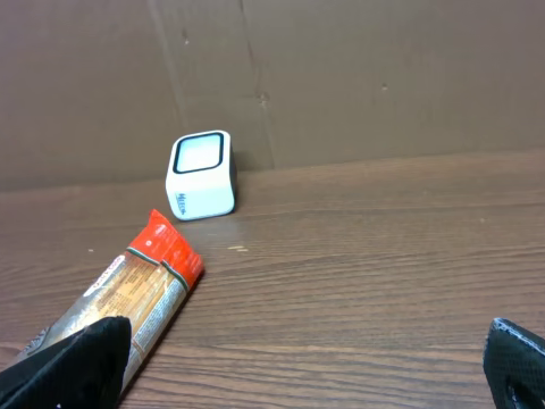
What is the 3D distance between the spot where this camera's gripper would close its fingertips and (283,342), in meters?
0.23

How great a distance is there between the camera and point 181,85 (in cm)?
61.9

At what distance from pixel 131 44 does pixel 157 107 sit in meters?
0.10

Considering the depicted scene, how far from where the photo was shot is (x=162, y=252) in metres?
0.38

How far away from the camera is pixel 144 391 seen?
0.977ft

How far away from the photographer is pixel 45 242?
1.845 ft

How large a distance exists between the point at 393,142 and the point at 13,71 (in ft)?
2.19

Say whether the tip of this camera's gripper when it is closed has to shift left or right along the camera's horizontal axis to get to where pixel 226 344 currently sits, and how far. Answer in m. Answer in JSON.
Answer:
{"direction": "left", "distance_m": 0.047}

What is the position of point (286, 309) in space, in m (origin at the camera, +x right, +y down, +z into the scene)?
(0.014, 0.098, 0.345)

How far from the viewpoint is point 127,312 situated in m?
0.32

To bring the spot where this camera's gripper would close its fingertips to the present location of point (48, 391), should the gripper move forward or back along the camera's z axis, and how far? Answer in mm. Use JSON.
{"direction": "back", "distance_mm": 23}

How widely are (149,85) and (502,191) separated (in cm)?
56.3

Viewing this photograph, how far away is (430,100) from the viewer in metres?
0.54

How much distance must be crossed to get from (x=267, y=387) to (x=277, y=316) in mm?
71

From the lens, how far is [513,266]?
33.2cm

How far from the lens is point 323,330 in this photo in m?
0.31

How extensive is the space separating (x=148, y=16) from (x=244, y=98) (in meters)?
0.19

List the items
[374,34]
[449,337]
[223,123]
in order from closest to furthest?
[449,337] → [374,34] → [223,123]

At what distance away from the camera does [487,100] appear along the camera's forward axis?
0.52 meters

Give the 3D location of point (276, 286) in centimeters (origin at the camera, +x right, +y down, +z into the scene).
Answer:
(0.5, 8.4, 37.6)

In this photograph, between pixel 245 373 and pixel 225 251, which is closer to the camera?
pixel 245 373

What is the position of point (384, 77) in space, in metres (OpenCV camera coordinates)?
(0.169, -0.191, 0.541)

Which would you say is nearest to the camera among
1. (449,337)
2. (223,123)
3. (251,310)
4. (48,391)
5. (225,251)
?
(48,391)

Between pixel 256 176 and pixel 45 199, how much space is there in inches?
15.95

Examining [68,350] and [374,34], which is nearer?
[68,350]

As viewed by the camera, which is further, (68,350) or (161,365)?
(161,365)

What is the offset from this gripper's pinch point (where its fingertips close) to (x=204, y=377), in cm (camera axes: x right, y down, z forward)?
(-6.1, 10.3, 20.3)
